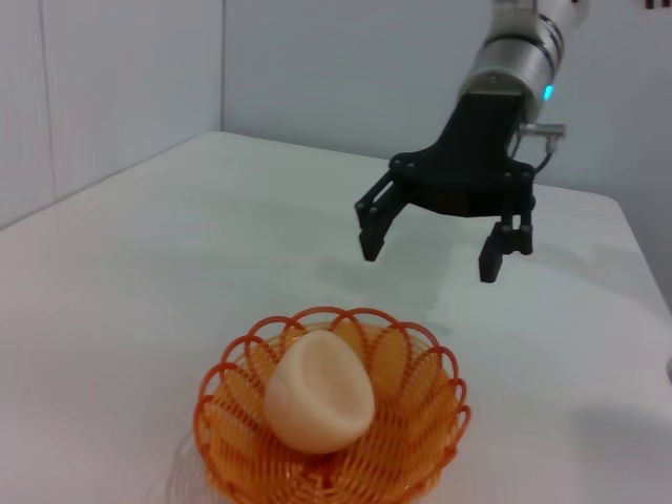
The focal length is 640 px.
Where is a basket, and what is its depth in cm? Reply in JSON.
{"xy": [397, 461], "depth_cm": 36.7}
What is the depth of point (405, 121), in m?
0.941
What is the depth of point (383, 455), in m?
0.374
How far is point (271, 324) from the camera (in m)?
0.507
